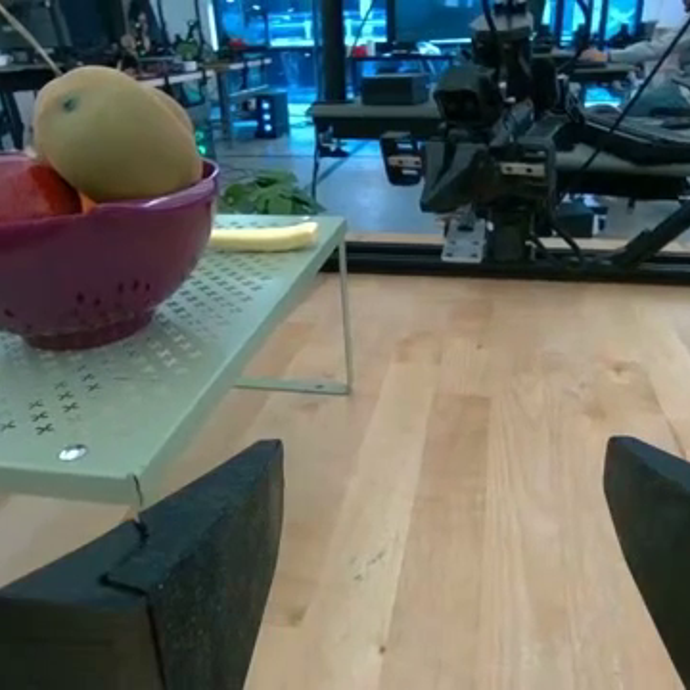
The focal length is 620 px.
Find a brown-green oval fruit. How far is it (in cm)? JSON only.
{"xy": [114, 137], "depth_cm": 22.9}
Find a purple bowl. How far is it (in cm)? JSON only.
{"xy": [62, 278], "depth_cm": 23.6}
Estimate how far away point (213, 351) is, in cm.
28.2
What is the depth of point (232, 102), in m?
5.404
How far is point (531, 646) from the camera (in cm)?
31.5
